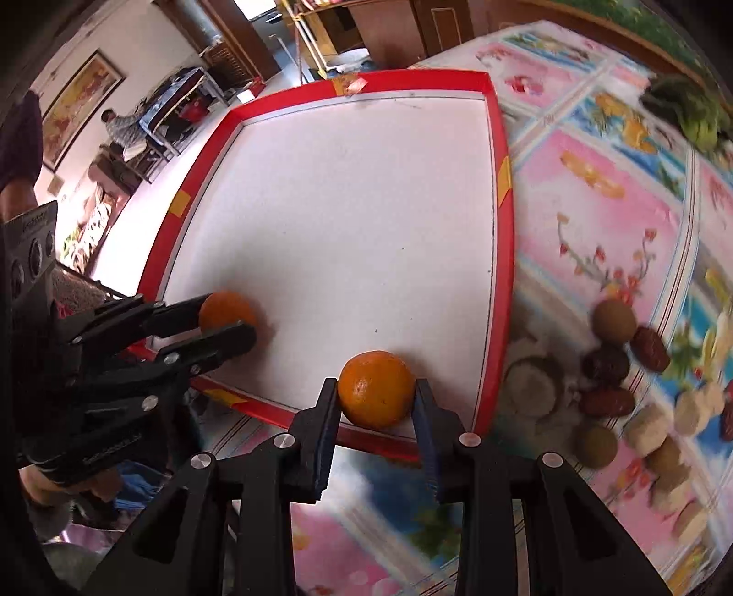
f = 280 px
If I'm looking through this camera, how far away is point (581,350)? No need to be exact.
5 in
What's the extra depth of point (562,259) beyond point (482,444)? No need to be exact.
2 in
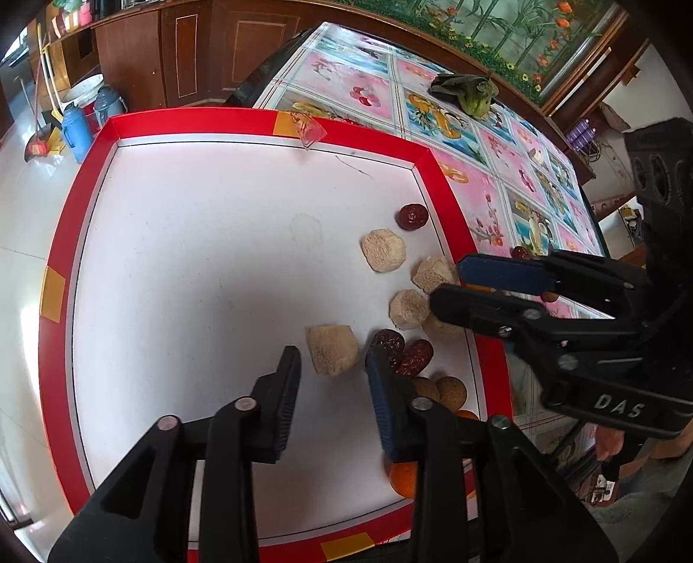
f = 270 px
If I'm looking through this camera, how far away is the green vegetable at (474,93)? No need to be exact.
12 in
What's the extra depth of point (485,388) beyond point (448,398)? No need to be exact.
1 in
